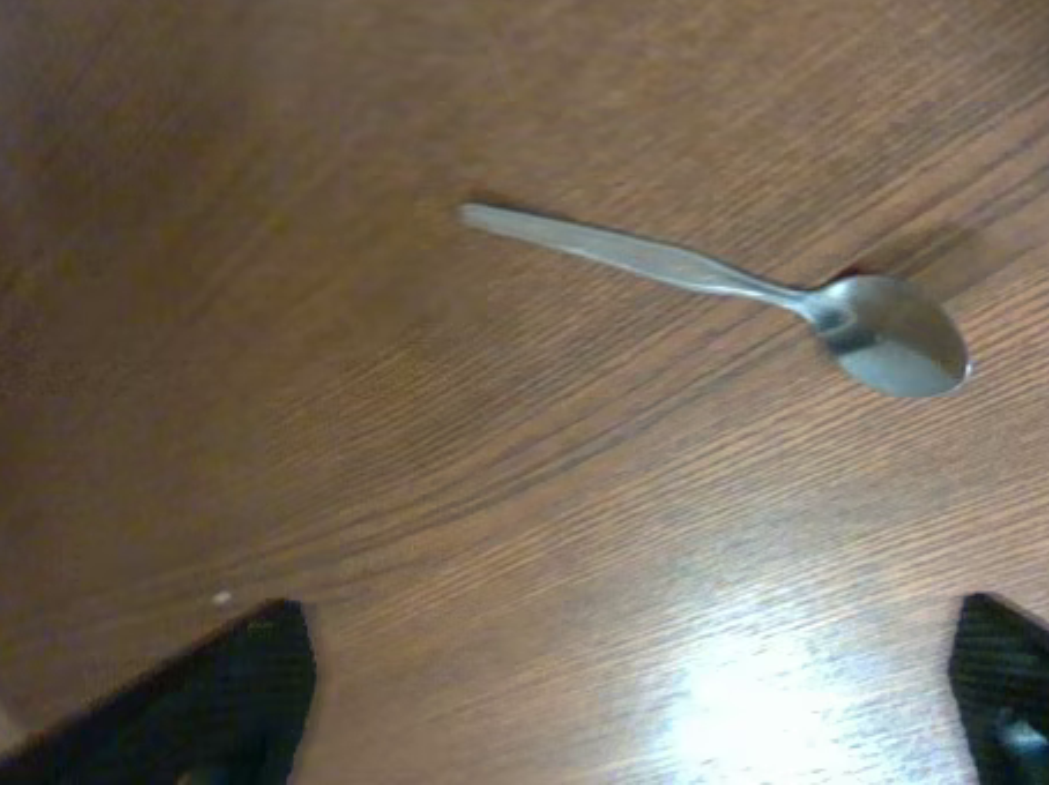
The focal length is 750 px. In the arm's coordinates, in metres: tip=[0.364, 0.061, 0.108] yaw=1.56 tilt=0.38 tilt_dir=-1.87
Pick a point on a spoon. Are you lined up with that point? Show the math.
Spoon: pixel (890, 333)
Where the gripper would land: (795, 357)
Offset right in the image ≈ 0.023 m
Offset up in the image ≈ 0.011 m
Image right, in the arm's axes = (cos(yaw), sin(yaw)) = (cos(1.56), sin(1.56)) = (0.011, 1.000)
Image up, in the arm's axes = (-sin(yaw), cos(yaw)) = (-1.000, 0.011)
Move = offset right * image right + offset up * image up = 0.023 * (0.011, 1.000) + 0.011 * (-1.000, 0.011) = (-0.011, 0.023) m
Goal = tip + move = (0.364, 0.061) + (-0.011, 0.023) = (0.353, 0.084) m
Distance to move = sqrt((-0.011)^2 + 0.023^2) = 0.025 m
Lined up (within 0.02 m)? 0.025 >= 0.02, so no
